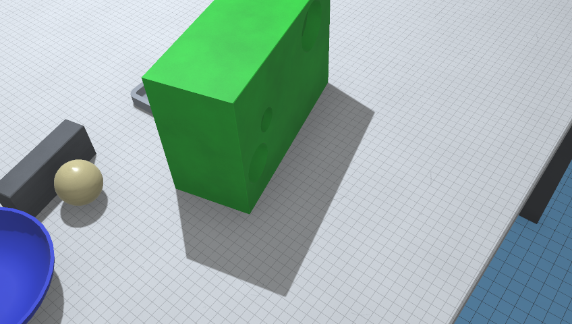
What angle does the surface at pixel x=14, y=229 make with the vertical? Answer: 41 degrees
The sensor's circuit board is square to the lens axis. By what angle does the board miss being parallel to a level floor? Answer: 41 degrees
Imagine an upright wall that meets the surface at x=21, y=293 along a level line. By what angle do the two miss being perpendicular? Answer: 0 degrees
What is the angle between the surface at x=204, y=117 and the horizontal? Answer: 90 degrees
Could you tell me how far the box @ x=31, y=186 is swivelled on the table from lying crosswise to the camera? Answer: 64 degrees
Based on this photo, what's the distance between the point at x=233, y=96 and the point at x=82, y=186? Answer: 180 millimetres
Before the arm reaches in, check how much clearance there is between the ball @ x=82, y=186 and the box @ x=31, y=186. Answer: 6 millimetres
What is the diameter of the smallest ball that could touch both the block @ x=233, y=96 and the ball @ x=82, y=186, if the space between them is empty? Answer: 64 millimetres
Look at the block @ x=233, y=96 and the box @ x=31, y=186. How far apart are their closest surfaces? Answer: 100 millimetres
